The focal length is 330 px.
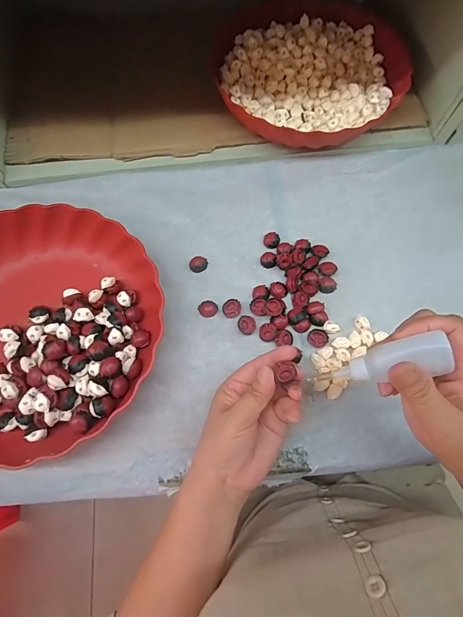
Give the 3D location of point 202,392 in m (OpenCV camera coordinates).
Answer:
(-0.029, 0.084, 0.331)

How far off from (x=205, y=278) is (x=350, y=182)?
0.23 metres

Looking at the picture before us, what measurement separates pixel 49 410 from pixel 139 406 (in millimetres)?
78

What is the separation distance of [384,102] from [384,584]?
0.49 metres

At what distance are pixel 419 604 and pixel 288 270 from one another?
281 millimetres

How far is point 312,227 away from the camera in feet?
1.30

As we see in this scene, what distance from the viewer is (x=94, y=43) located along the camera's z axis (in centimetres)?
53.8

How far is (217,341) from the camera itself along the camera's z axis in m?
0.35

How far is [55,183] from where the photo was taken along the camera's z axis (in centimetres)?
41.7

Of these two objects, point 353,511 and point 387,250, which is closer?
point 353,511

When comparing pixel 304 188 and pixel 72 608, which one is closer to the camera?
pixel 304 188

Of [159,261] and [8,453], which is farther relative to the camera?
[159,261]

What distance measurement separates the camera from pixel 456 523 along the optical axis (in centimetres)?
24.5

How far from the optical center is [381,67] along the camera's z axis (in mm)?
448

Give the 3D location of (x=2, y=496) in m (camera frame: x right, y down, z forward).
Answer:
(-0.215, 0.176, 0.311)

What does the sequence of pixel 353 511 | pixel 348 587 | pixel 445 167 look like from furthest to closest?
pixel 445 167 > pixel 353 511 > pixel 348 587

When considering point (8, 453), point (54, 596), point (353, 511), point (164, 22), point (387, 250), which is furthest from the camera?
point (54, 596)

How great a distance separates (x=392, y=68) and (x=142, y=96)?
0.35m

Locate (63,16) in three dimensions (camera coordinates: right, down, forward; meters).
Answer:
(-0.256, -0.446, 0.508)

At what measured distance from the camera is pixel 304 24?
442mm

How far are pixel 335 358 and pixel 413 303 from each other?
114 mm

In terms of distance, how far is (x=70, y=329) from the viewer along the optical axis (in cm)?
32.0

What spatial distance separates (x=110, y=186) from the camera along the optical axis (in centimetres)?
41.6
